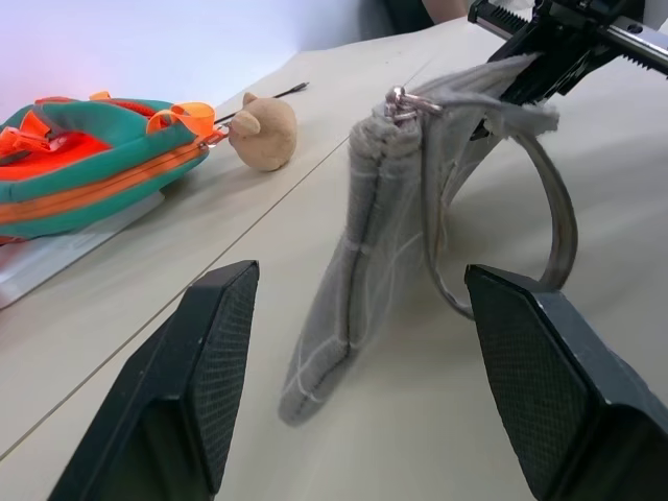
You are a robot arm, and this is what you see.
How much farther off is the surface at (184, 219) than the surface at (576, 478)? Tell me briefly.
The surface at (184, 219) is farther by 33.8 cm.

Between the surface at (262, 195) and the surface at (576, 478), how far is it? Tell me briefly.
approx 35.4 cm

The surface at (566, 349) or the surface at (147, 312): which one is nearer the camera? Tell me briefly.
That would be the surface at (566, 349).

Please tell me whether the surface at (48, 144) or the surface at (22, 172) is farther from the camera. Tell me briefly.
The surface at (48, 144) is the more distant one.

